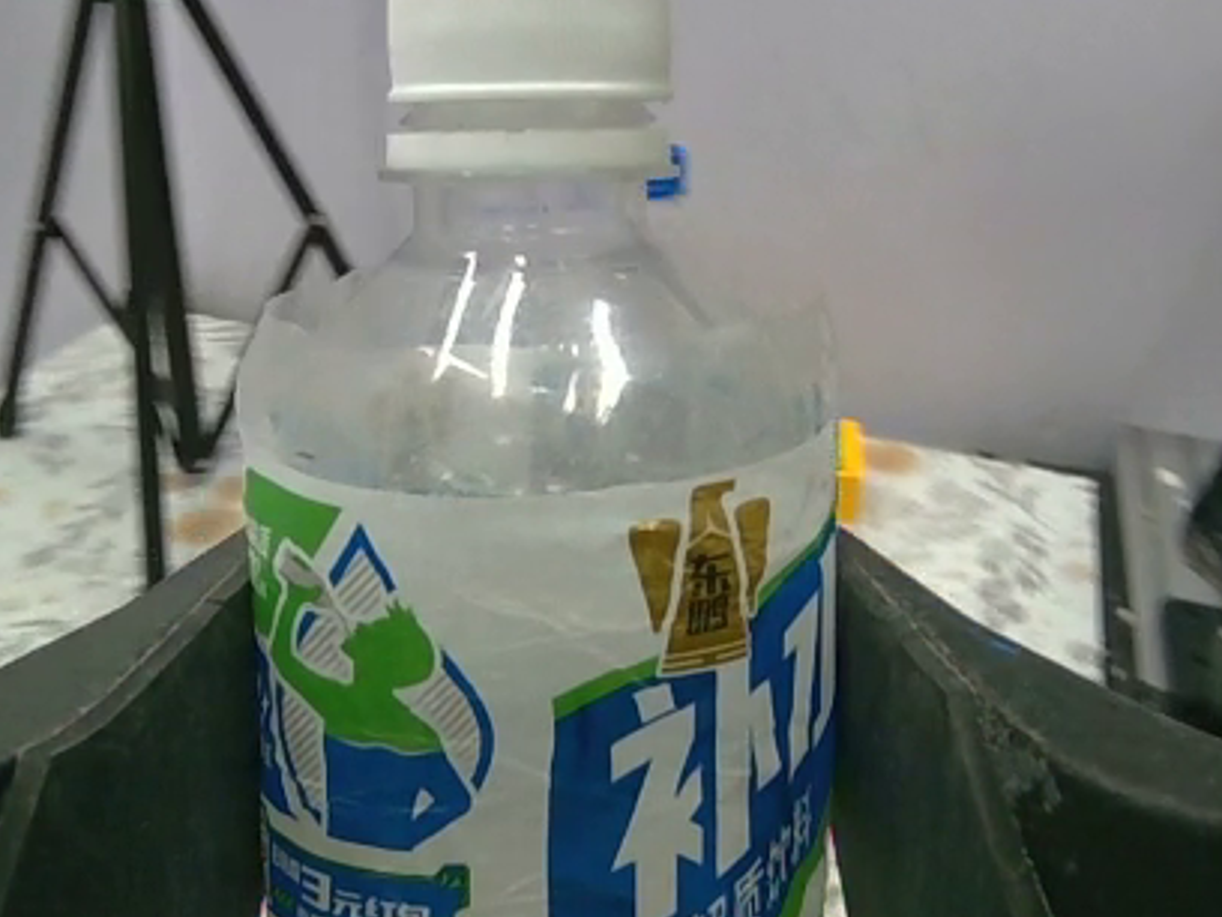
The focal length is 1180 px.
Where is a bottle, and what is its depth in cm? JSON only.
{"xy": [540, 495], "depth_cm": 10.0}
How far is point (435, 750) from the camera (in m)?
0.105
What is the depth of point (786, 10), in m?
0.714
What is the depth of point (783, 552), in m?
0.110
